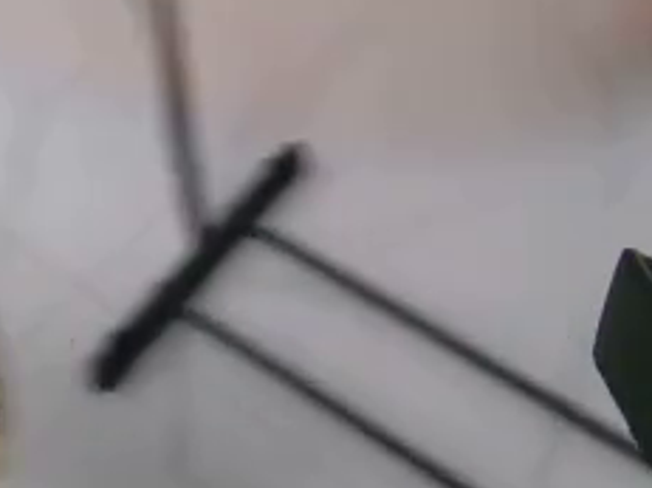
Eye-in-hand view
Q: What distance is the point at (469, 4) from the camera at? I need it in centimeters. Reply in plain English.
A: The camera is separated from the point at (469, 4) by 137.7 centimeters.
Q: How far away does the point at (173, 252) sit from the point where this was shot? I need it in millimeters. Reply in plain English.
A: Along the camera's viewing axis, the point at (173, 252) is 1138 millimeters out.
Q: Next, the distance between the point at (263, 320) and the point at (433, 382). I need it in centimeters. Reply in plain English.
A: The segment joining the point at (263, 320) and the point at (433, 382) has a length of 20.9 centimeters.
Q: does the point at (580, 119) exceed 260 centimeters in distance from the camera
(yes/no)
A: no
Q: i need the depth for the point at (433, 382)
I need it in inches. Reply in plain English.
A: The z-distance from the camera to the point at (433, 382) is 41.6 inches.
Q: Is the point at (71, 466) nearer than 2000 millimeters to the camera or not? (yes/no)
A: yes
